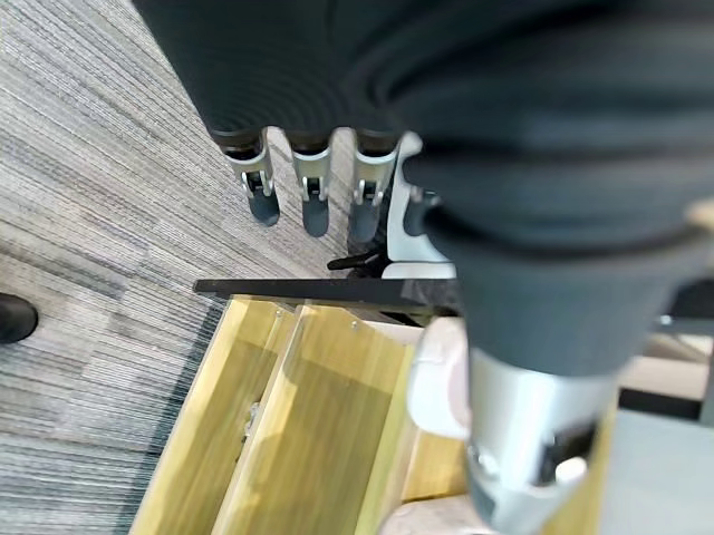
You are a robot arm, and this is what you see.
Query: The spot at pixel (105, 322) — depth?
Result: 49 cm
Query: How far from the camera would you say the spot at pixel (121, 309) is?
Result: 51 cm
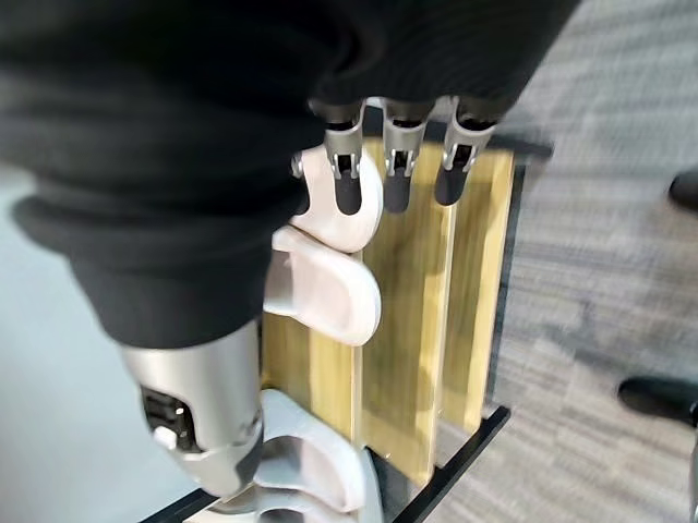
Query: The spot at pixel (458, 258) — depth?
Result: 60 cm
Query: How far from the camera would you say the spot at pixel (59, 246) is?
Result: 5 cm
